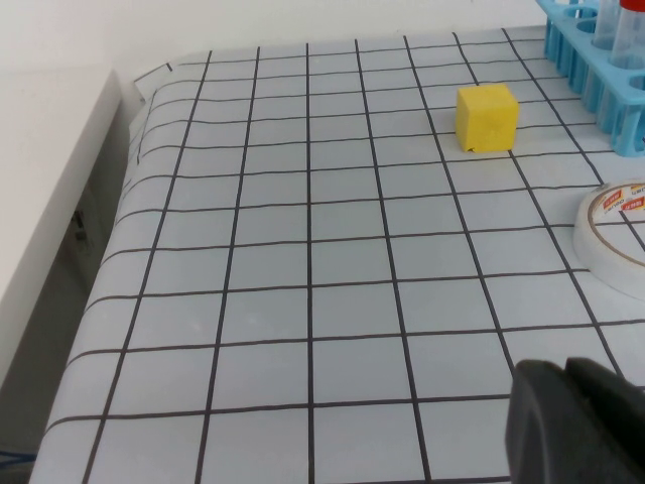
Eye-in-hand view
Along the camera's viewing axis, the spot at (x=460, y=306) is three hundred forty-four millimetres out.
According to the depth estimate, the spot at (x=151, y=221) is four hundred twenty-three millimetres from the camera.
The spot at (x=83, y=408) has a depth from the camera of three hundred six millimetres.
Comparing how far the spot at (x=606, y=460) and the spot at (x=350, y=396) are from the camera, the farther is the spot at (x=350, y=396).
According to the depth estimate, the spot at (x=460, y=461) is two hundred seventy-one millimetres from the camera.
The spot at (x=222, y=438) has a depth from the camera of two hundred eighty-seven millimetres.
